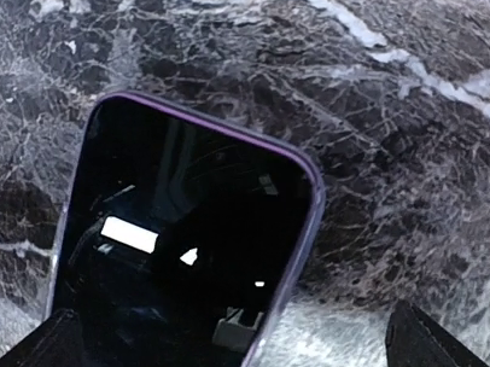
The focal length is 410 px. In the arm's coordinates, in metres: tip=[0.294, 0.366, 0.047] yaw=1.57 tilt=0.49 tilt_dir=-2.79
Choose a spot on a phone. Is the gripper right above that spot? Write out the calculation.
Phone: pixel (187, 229)
Going straight down, the gripper lands at: (251, 302)
Offset right in the picture ~ -0.018 m
Offset up in the picture ~ 0.022 m
Picture right, in the arm's axes = (cos(yaw), sin(yaw)) = (cos(1.57), sin(1.57)) = (0.001, 1.000)
Picture up, in the arm's axes = (-sin(yaw), cos(yaw)) = (-1.000, 0.001)
Move = offset right * picture right + offset up * picture up = -0.018 * (0.001, 1.000) + 0.022 * (-1.000, 0.001) = (-0.022, -0.018) m
Target = tip + move = (0.294, 0.366) + (-0.022, -0.018) = (0.272, 0.348) m
Length of the move = sqrt((-0.022)**2 + (-0.018)**2) = 0.028 m
Lined up (within 0.02 m)? 0.028 >= 0.02, so no
